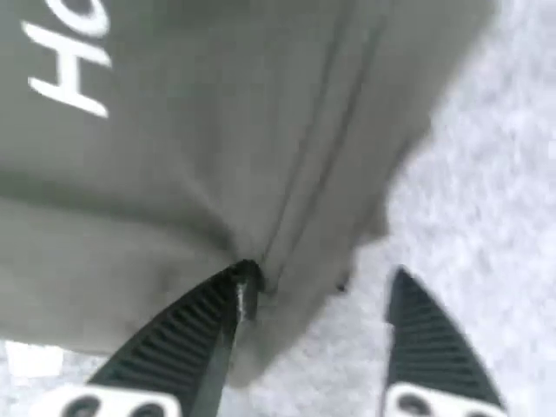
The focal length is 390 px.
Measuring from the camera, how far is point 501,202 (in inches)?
5.32

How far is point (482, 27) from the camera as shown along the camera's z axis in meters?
0.106

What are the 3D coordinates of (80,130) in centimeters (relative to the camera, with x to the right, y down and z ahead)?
(-6.1, -2.3, 11.6)

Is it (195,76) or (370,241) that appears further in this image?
(370,241)

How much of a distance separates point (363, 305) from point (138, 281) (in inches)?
3.47

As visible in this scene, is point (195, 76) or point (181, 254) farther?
point (181, 254)

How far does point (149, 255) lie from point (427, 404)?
0.094 meters

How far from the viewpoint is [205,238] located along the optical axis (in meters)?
0.133

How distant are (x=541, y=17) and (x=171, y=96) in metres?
0.103

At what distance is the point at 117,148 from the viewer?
119 millimetres

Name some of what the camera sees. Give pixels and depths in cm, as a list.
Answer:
- black shirt [216, 130]: 11.6 cm

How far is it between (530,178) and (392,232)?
48 millimetres

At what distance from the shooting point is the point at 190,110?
0.369 feet

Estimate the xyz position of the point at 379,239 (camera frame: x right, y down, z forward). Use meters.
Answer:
(0.034, 0.011, 0.144)

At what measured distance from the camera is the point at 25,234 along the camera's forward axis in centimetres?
12.4

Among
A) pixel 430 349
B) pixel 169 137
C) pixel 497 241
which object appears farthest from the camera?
pixel 497 241

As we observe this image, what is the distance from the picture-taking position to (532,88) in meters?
0.115

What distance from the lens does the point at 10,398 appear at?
0.662ft
